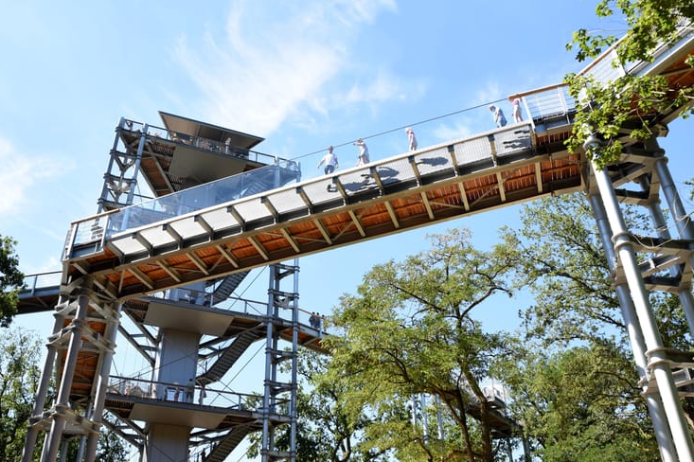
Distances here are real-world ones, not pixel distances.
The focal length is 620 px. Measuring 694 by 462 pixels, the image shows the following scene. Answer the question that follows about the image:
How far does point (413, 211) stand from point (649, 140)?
5.89m

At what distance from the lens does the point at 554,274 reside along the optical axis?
21.5 m

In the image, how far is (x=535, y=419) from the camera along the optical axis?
28052 mm

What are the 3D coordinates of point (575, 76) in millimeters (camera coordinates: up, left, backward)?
(2744, -4053, -11171)

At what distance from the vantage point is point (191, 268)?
18.4 metres

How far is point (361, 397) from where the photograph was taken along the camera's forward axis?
57.9ft

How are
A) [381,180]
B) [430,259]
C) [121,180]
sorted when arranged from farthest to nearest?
[121,180] > [430,259] > [381,180]

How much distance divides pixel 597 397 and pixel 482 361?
19.2ft

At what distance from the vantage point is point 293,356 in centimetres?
2777

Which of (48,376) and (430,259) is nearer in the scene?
(48,376)

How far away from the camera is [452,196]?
1611 centimetres

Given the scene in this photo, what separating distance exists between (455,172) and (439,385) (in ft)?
20.3

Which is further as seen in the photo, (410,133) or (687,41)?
(410,133)

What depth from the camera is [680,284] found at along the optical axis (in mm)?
11983

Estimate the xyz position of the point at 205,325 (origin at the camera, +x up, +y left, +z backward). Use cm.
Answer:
(-417, 624, -2706)

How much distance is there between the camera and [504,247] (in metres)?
20.0

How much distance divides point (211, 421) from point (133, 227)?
37.9 feet

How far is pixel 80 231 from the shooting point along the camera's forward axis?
17.7 m

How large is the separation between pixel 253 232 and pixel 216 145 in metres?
15.0

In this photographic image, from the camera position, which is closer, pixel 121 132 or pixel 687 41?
pixel 687 41

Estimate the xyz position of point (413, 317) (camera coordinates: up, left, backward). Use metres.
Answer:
(-2.65, -2.02, -18.76)

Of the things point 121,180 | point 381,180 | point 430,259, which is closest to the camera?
point 381,180

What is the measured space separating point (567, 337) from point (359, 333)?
864cm
